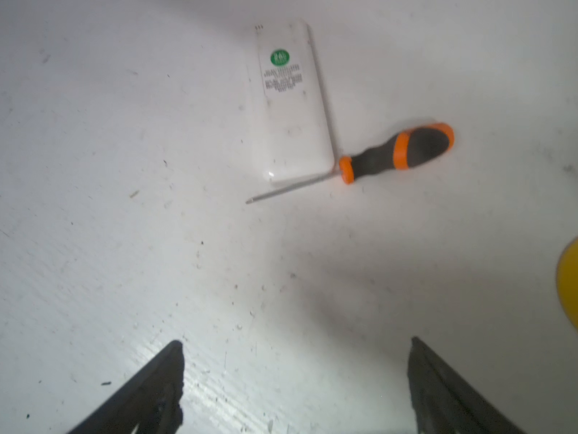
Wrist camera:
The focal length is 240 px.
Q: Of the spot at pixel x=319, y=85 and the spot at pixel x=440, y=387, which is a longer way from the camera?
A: For the spot at pixel x=319, y=85 versus the spot at pixel x=440, y=387, the deeper object is the spot at pixel x=319, y=85.
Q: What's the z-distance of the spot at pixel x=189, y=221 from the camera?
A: The camera is separated from the spot at pixel x=189, y=221 by 0.186 m.
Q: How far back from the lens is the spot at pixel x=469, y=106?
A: In this image, the depth of the spot at pixel x=469, y=106 is roughly 0.189 m.
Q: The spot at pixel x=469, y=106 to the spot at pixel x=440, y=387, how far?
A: The spot at pixel x=440, y=387 lies at a distance from the spot at pixel x=469, y=106 of about 0.201 m.
